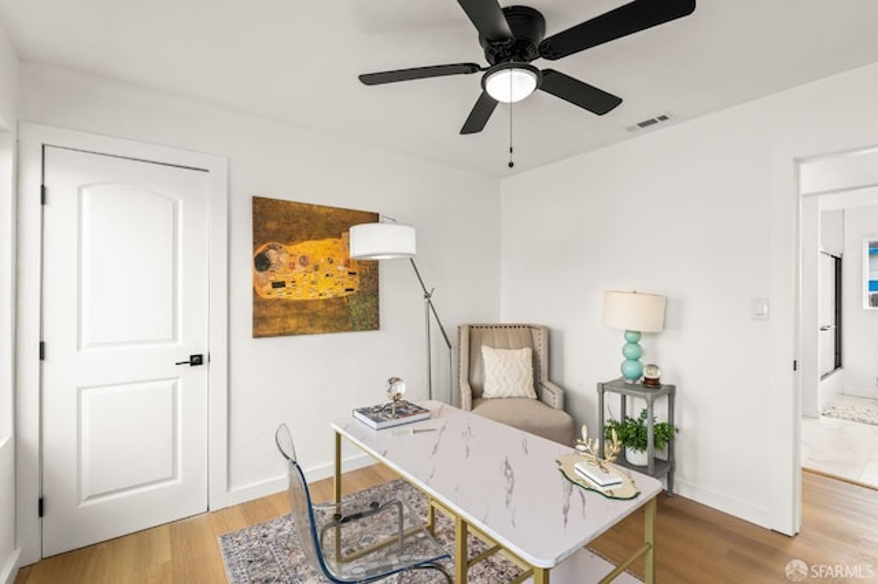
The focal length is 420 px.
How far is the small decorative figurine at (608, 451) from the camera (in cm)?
154.8
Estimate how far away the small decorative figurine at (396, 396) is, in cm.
219.3
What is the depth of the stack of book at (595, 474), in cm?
142.4
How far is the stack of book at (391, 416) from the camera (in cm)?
211.1
